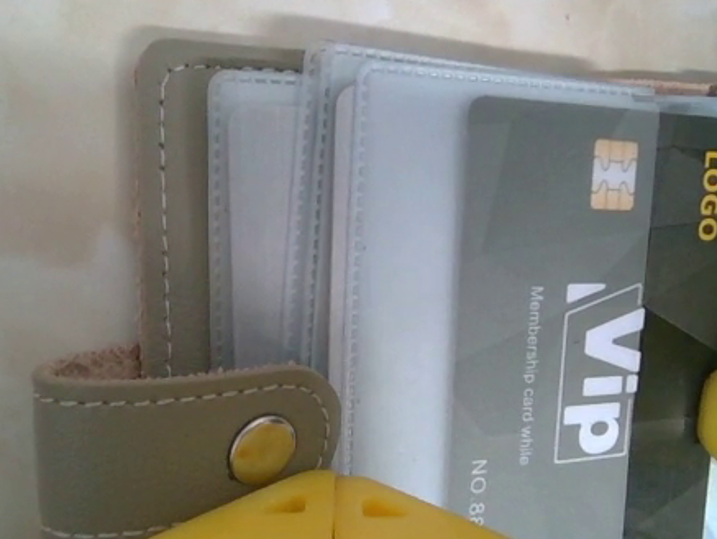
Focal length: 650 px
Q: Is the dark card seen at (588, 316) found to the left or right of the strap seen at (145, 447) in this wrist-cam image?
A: Right
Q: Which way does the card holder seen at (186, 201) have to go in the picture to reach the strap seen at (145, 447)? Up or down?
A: Down
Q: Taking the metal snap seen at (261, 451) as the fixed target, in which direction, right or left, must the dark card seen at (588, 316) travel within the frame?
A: Left
